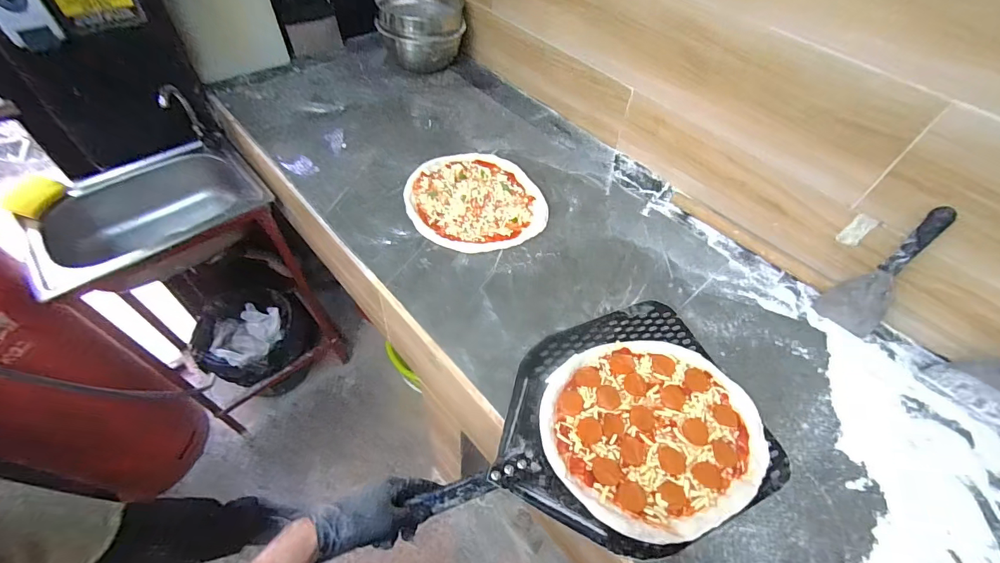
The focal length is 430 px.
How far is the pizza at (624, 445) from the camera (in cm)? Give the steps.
Edges: (541, 444), (769, 444)
Actual span ≈ 35.1 cm
Apparent span = 769 - 541 = 228 px
Depth = focal length * actual span / apparent span = 430 * 35.1 / 228 = 66.2 cm
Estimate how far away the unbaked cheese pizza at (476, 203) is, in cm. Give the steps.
Edges: (404, 205), (548, 205)
Actual span ≈ 32.2 cm
Apparent span = 548 - 404 = 144 px
Depth = focal length * actual span / apparent span = 430 * 32.2 / 144 = 96.2 cm
